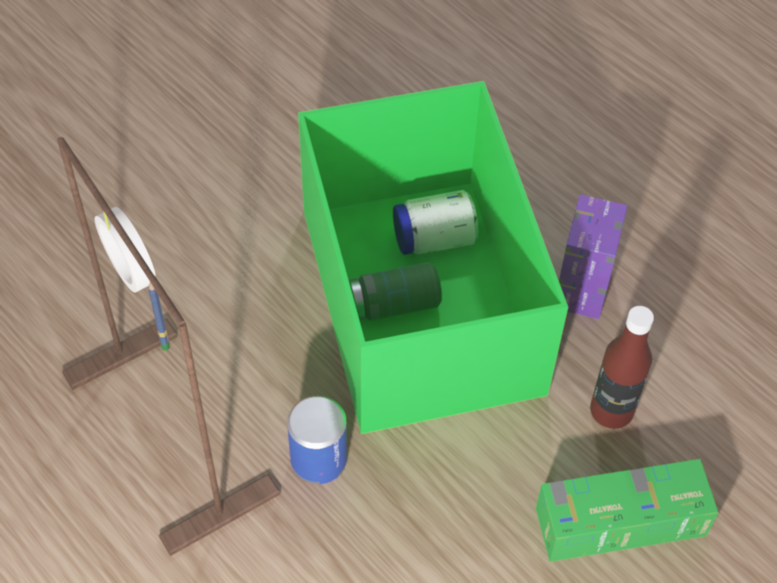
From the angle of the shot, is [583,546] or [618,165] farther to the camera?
[618,165]

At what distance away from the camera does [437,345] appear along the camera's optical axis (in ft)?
5.56

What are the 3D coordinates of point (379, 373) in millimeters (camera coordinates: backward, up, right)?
(-1717, -101, -11)

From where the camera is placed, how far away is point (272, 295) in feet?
6.43

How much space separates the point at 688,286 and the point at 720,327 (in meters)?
0.08

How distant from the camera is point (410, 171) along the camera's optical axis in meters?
2.01

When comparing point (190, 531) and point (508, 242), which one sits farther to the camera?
point (508, 242)

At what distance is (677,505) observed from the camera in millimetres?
1709

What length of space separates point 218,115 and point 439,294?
0.49 meters

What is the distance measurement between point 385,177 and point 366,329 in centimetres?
23.7

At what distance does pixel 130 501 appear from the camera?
177.9cm

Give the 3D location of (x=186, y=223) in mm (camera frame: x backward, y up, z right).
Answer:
(-2027, 100, -297)

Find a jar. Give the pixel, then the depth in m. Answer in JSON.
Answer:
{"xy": [435, 223], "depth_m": 1.942}

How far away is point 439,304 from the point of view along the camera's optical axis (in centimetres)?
195.2

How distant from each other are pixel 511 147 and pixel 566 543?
0.68 meters

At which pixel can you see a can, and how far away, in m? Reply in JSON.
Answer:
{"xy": [317, 439], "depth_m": 1.710}

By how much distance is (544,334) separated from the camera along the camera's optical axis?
173.6 centimetres

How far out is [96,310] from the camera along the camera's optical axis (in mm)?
1941

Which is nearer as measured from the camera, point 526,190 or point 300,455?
point 300,455
